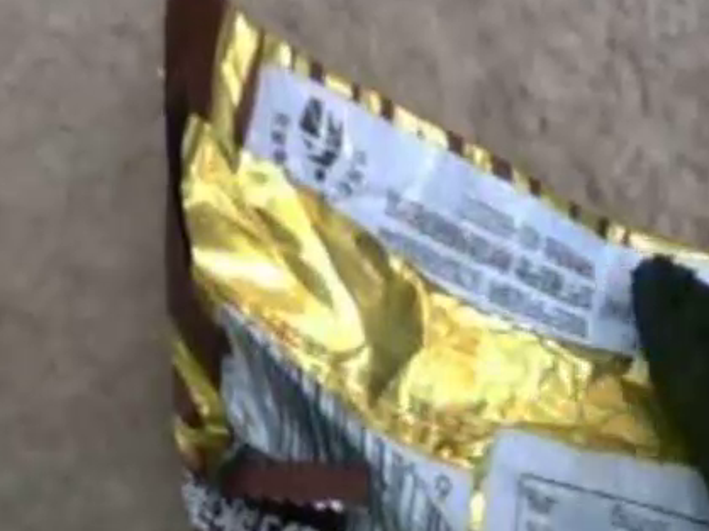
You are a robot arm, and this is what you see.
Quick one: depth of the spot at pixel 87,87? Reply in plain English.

The spot at pixel 87,87 sits about 12 centimetres away.

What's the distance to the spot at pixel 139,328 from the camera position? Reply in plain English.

Approximately 12 centimetres.

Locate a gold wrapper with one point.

431,445

